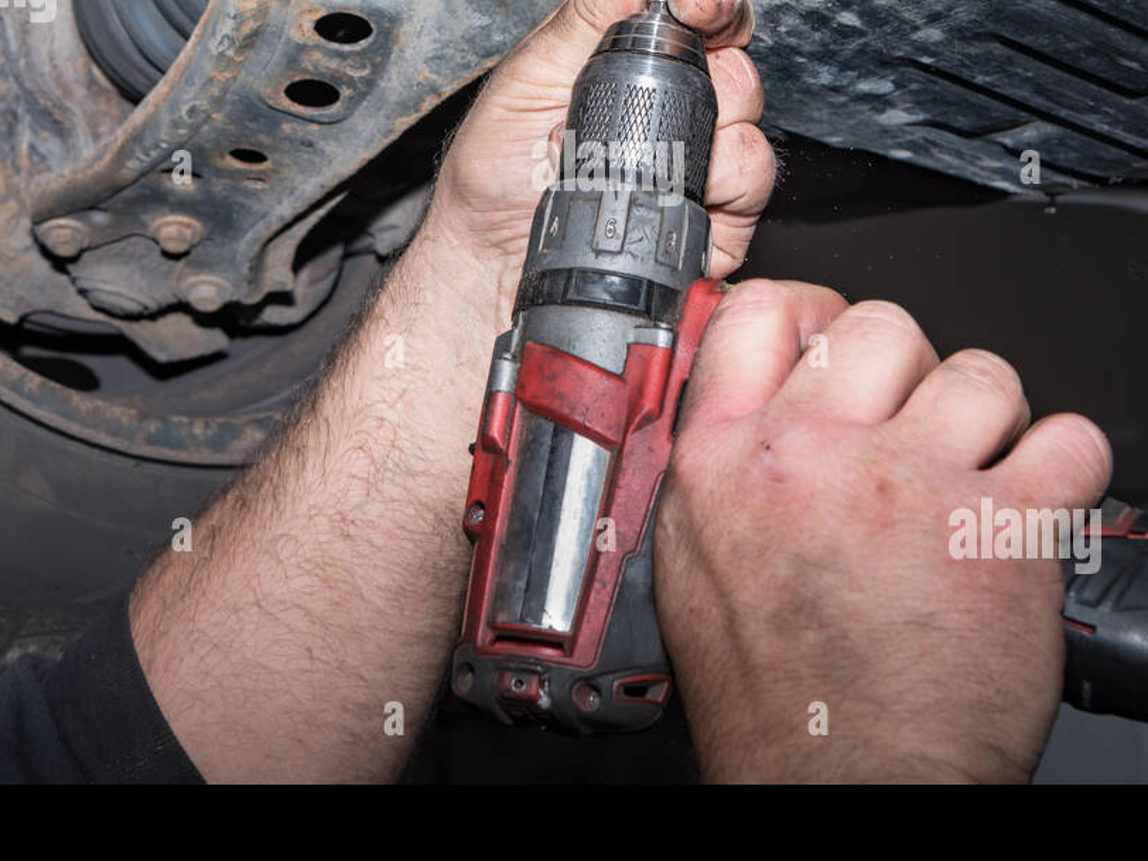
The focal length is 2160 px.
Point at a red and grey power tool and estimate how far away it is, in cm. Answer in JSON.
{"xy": [627, 414], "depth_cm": 47.7}
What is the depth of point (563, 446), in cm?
47.8
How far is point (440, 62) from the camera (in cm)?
60.8
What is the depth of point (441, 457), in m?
0.601
